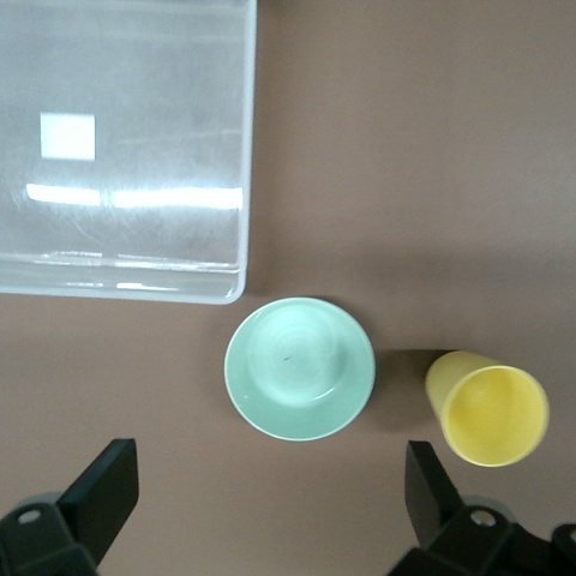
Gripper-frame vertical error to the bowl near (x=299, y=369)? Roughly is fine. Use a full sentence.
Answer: The up/down offset of the bowl near (x=299, y=369) from the tool axis, in gripper coordinates, is 1 in down.
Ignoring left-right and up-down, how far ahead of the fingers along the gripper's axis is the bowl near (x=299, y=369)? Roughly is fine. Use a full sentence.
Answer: Projected onto the approach axis, the distance from the fingertips to the bowl near (x=299, y=369) comes to 10 in.
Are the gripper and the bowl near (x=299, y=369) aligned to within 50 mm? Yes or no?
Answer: Yes
